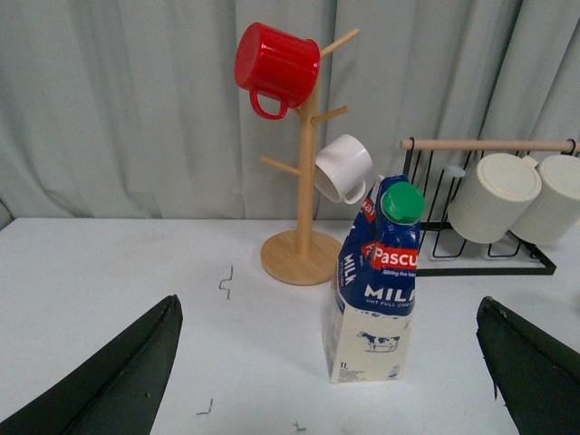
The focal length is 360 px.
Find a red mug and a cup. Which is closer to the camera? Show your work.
Red mug: pixel (276, 67), depth ≈ 35.7 cm
Cup: pixel (343, 162), depth ≈ 46.5 cm
Compare the depths: 35.7 < 46.5
Closer: red mug
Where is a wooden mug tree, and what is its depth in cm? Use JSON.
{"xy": [299, 256], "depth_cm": 52.5}
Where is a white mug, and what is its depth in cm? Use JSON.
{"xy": [555, 210], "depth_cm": 43.6}
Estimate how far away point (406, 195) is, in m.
0.270
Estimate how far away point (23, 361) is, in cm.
38.1
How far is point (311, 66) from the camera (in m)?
0.373
